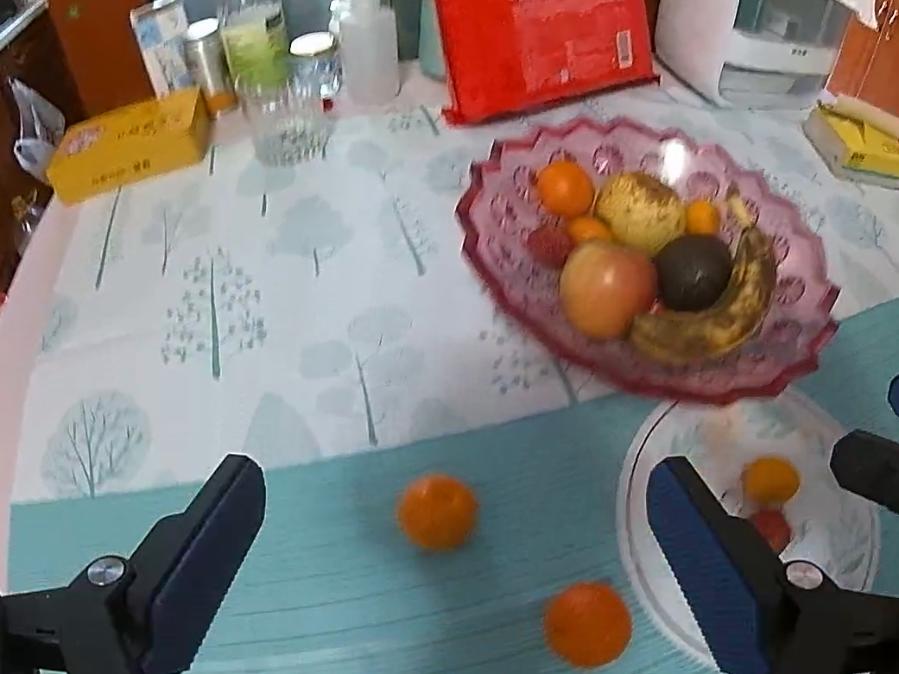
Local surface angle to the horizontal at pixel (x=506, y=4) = 69°
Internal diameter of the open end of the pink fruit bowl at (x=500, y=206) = 25.9 centimeters
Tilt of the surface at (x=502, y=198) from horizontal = 44°
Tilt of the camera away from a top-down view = 36°
